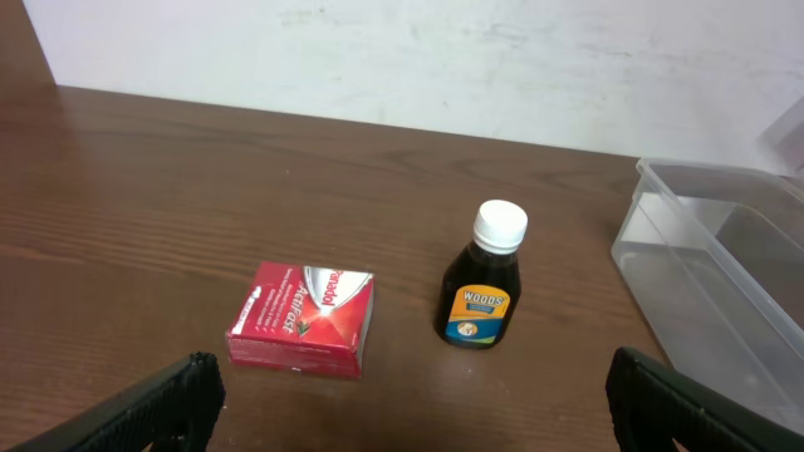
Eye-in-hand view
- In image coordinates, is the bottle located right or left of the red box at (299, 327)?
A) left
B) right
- B
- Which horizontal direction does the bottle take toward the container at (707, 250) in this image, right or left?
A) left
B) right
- B
